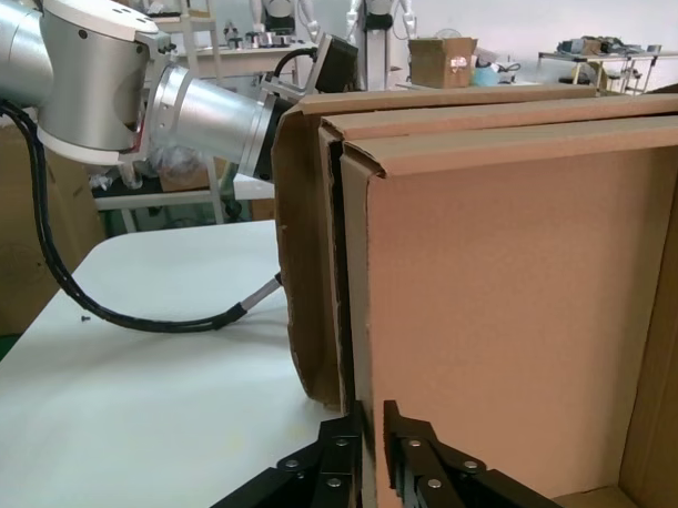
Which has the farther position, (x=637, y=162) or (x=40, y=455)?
(x=40, y=455)

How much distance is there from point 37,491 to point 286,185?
0.279 m

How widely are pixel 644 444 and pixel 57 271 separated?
476mm

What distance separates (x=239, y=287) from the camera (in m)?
0.542

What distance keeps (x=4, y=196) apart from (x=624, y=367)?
1662mm

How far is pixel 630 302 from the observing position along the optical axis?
220 millimetres

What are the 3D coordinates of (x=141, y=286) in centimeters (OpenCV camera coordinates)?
(-25.0, 4.1, 55.1)

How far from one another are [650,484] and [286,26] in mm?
3332

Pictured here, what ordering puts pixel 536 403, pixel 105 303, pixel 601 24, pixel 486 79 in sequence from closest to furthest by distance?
1. pixel 536 403
2. pixel 105 303
3. pixel 486 79
4. pixel 601 24

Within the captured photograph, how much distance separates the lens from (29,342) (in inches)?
18.01

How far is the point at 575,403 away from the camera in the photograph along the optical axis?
0.235 meters

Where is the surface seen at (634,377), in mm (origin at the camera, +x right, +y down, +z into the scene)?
(165, 69, 239)

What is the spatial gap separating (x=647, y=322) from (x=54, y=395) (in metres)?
0.458

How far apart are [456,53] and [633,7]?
2.747m

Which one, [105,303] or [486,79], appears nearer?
[105,303]

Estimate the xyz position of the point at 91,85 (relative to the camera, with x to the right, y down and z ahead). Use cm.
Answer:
(-18.6, -12.7, 32.6)

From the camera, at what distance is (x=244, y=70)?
8.390 feet

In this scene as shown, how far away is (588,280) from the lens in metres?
0.209

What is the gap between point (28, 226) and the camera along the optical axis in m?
1.399

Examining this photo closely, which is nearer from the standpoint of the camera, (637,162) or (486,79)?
(637,162)

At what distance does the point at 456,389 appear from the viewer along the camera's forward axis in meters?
0.212

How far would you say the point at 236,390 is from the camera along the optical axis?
38.8 centimetres

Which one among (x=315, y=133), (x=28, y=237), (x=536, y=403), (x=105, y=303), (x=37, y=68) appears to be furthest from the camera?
(x=28, y=237)
